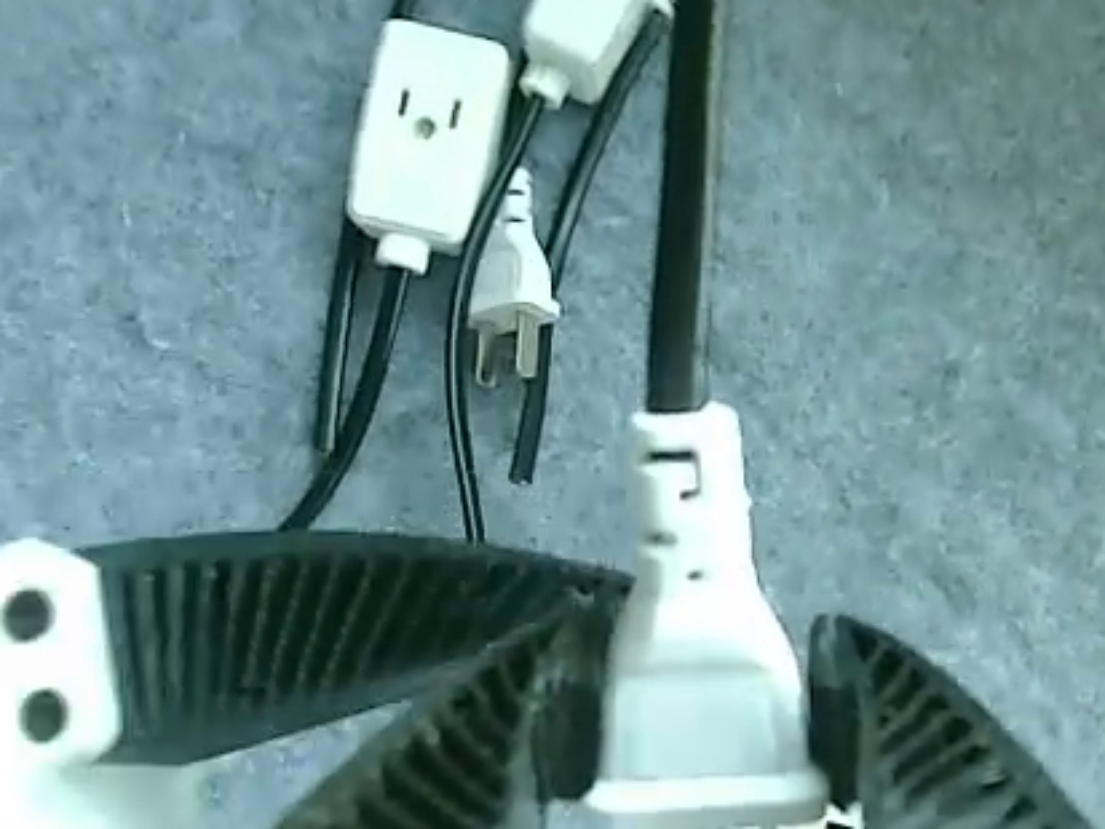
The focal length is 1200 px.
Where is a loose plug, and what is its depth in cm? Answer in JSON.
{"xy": [517, 311], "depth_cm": 28.5}
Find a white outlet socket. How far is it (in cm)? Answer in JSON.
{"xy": [426, 121], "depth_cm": 28.4}
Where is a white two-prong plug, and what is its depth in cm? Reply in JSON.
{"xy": [696, 675], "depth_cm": 11.9}
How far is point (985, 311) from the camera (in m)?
0.312
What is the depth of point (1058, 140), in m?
0.319
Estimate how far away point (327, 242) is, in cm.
30.0
